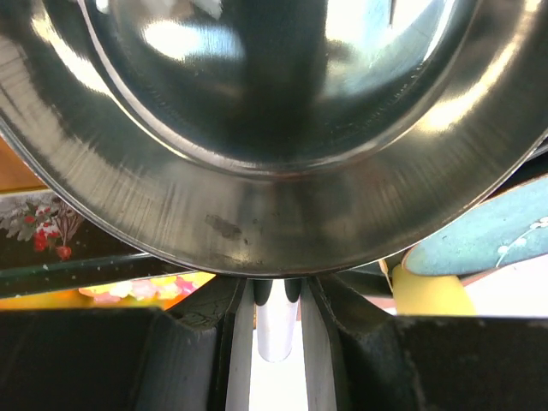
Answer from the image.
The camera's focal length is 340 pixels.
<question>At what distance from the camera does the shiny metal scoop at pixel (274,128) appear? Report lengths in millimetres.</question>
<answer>Looks like 123 millimetres.</answer>
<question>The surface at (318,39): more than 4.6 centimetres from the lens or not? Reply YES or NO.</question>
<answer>YES</answer>
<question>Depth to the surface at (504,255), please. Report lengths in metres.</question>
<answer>Roughly 0.343 metres from the viewpoint.</answer>
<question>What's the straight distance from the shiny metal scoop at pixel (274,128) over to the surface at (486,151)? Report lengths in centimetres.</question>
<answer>Looks like 7.1 centimetres.</answer>
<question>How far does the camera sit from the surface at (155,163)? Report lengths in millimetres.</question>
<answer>109 millimetres.</answer>
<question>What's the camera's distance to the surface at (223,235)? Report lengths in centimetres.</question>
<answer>Its depth is about 10.6 centimetres.</answer>
